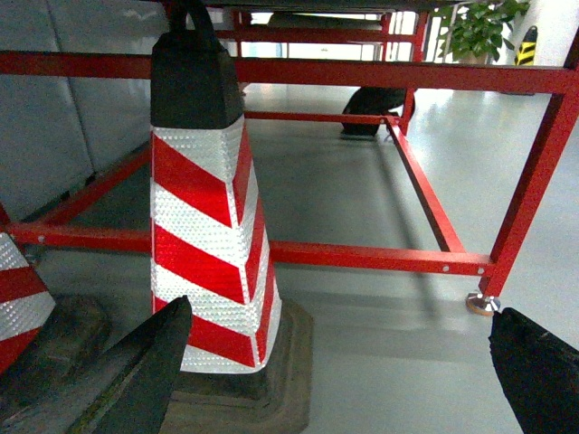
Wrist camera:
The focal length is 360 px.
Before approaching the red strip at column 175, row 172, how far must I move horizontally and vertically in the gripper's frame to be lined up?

Left 177 millimeters, then down 109 millimeters

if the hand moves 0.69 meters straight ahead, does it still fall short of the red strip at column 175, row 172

No

